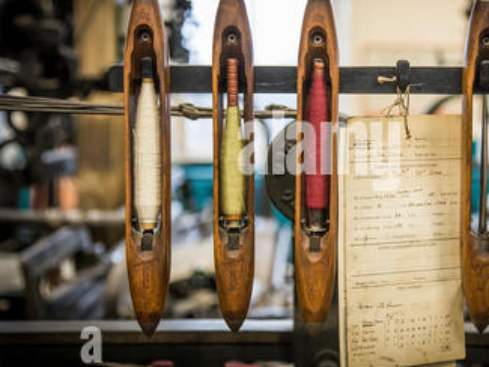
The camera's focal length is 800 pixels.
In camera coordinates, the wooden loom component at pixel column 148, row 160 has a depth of 84.4 cm.
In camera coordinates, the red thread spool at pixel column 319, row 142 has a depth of 84.7 cm.
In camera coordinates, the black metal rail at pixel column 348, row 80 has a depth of 88.2 cm.
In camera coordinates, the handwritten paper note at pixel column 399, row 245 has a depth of 91.0 cm.
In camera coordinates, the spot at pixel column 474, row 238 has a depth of 86.7 cm.
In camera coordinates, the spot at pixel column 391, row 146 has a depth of 89.7 cm.
